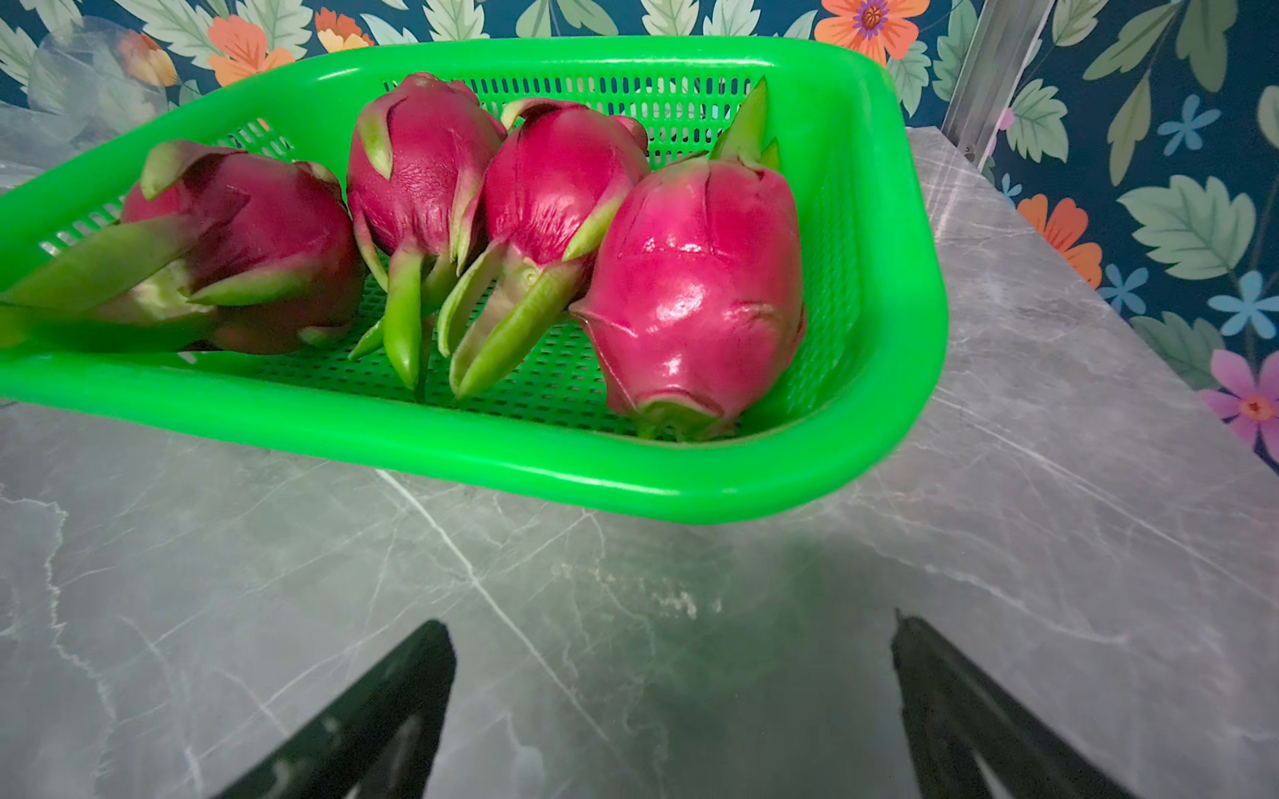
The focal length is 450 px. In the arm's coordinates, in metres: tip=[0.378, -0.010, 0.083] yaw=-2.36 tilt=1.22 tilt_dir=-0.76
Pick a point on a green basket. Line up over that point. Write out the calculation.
Green basket: at (624, 487)
Spot straight below the gripper: (675, 715)
Gap right in the image ≈ -0.006 m
Gap up in the image ≈ 0.024 m
Image right, in the arm's axes = (cos(yaw), sin(yaw)) = (cos(-2.36), sin(-2.36)) = (-0.710, -0.704)
Image up, in the arm's axes = (-sin(yaw), cos(yaw)) = (0.704, -0.710)
Move = gap right × image right + gap up × image up = -0.006 × (-0.710, -0.704) + 0.024 × (0.704, -0.710) = (0.021, -0.013) m
Target = tip + move = (0.378, -0.010) + (0.021, -0.013) = (0.399, -0.023) m
Length of the move = √(0.021² + (-0.013)²) = 0.025 m
Lined up before the move (within 0.02 m)? 0.025 ≥ 0.02, so no
